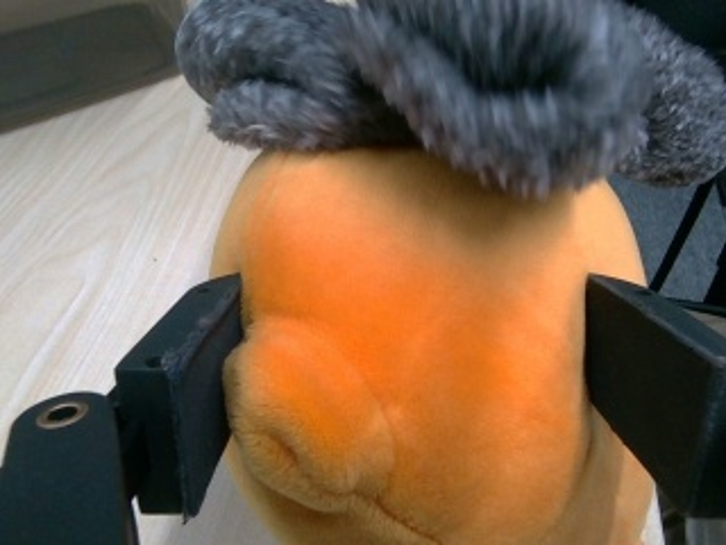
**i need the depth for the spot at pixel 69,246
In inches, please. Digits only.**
8.9

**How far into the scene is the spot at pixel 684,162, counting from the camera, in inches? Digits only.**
5.2

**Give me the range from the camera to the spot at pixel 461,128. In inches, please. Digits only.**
3.3

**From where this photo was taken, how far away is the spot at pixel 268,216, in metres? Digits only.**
0.087

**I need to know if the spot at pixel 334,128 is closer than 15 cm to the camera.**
yes

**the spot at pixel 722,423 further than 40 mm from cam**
yes

